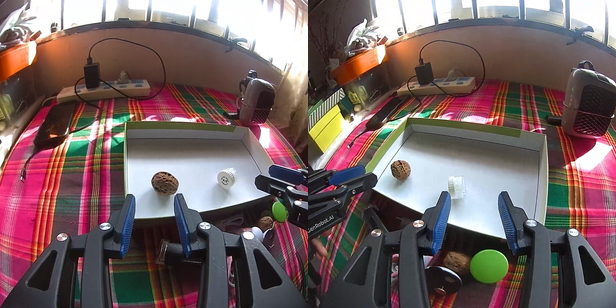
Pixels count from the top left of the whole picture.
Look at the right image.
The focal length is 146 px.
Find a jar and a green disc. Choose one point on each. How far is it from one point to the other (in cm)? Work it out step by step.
Jar: at (457, 186), depth: about 15.9 cm
Green disc: at (488, 265), depth: about 10.1 cm
Offset in the image plane: about 6.8 cm
Depth offset = 15.9 - 10.1 = 5.8 cm
Distance = sqrt(offset in the image plane^2 + depth offset^2) = sqrt(6.8^2 + 5.8^2) = 8.9 cm
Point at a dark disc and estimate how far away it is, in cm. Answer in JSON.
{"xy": [443, 278], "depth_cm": 9.9}
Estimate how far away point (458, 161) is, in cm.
21.5
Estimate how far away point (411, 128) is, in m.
0.27
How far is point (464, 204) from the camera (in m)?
0.17
